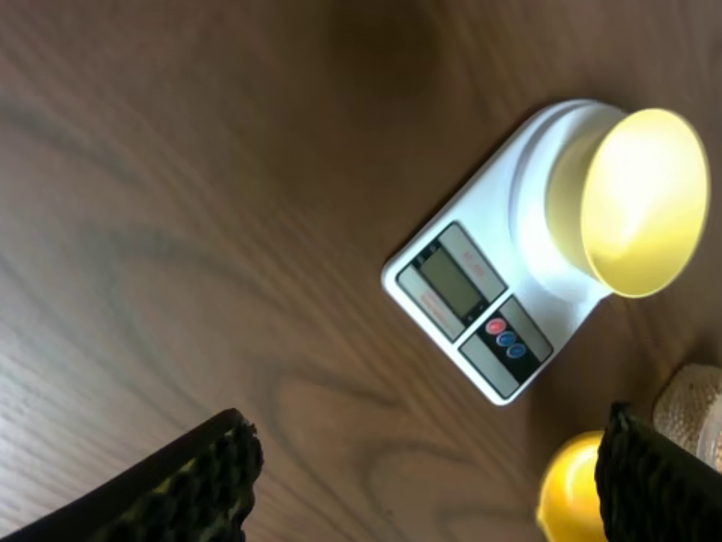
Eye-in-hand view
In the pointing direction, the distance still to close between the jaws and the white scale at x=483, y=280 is 22.5 centimeters.
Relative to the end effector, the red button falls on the right.
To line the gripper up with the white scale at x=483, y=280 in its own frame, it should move 3.4 centimeters to the right and 8.0 centimeters down.
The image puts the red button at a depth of 34.8 centimeters.
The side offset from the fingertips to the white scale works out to 3.4 centimeters to the right.
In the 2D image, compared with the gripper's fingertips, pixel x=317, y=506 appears lower.
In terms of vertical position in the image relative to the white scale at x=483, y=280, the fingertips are further down.
